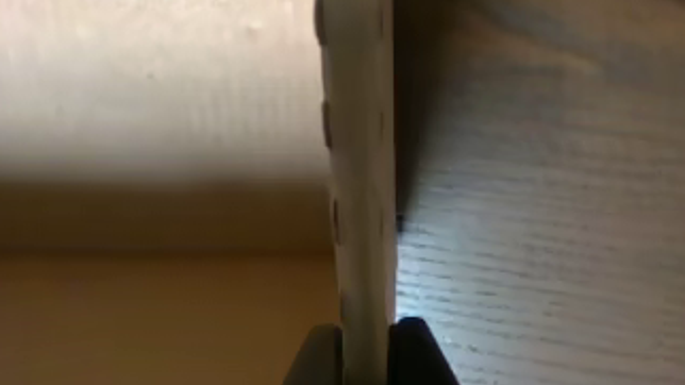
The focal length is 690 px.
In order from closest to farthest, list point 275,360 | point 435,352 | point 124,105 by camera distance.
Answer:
1. point 435,352
2. point 275,360
3. point 124,105

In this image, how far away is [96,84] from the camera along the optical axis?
18.0cm

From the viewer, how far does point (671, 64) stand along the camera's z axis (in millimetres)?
164

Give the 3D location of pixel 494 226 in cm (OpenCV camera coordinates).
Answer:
(4.1, 0.9, 18.4)

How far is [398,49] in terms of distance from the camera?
0.170 m

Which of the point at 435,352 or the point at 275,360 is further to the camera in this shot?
the point at 275,360

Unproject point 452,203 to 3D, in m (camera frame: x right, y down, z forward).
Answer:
(0.029, 0.003, 0.183)

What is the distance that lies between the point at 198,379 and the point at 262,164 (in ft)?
0.182

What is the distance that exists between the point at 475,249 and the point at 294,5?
8.0 cm

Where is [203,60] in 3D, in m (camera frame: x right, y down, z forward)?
(-0.035, -0.034, 0.174)

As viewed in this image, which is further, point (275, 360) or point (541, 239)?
point (541, 239)

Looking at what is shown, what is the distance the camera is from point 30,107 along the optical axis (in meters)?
0.185

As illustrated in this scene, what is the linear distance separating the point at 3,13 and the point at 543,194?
0.480 feet

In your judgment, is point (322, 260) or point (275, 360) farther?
point (322, 260)

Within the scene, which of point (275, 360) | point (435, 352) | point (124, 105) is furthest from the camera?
point (124, 105)

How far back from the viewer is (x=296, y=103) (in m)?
0.176

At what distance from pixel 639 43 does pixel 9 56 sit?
160 millimetres

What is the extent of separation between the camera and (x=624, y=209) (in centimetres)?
17.8

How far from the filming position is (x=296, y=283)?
18.3 cm

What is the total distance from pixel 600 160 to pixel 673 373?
0.066 m

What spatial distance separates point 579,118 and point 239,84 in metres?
0.087

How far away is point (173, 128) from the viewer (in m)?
0.182

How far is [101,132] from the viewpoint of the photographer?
0.185 m
